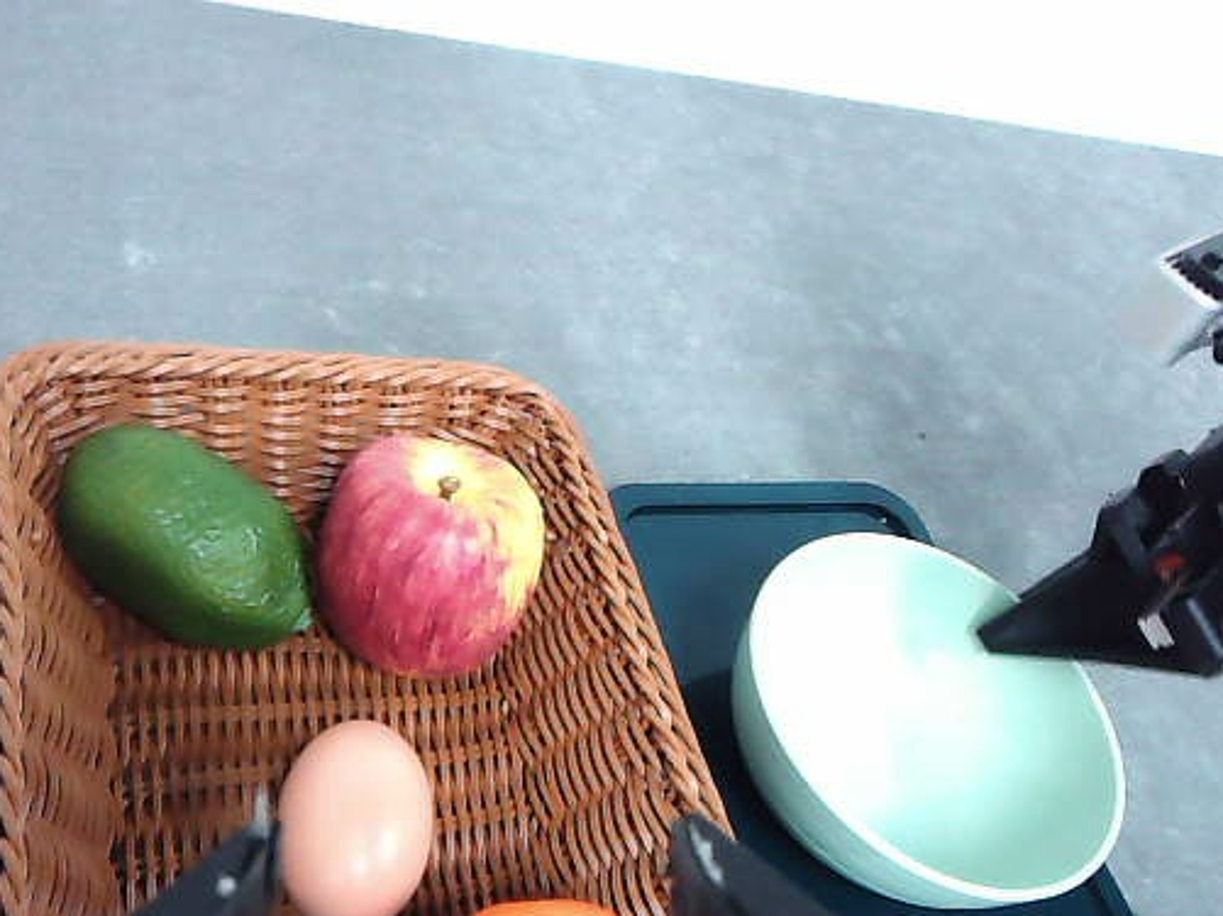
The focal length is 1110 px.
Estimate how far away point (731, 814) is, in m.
0.396
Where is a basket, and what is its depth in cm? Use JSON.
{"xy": [123, 746], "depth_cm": 33.2}
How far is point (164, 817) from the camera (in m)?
0.325
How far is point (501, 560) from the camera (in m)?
0.334
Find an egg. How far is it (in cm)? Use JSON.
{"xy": [355, 807], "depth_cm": 30.2}
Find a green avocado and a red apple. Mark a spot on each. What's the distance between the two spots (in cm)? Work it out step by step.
Green avocado: pixel (172, 531), depth ≈ 32.2 cm
Red apple: pixel (433, 536), depth ≈ 32.5 cm
Offset in the image plane ≈ 7.6 cm
Depth offset = 32.5 − 32.2 = 0.3 cm
Total distance = √(offset in the image plane² + depth offset²) = √(7.6² + 0.3²) = 7.6 cm
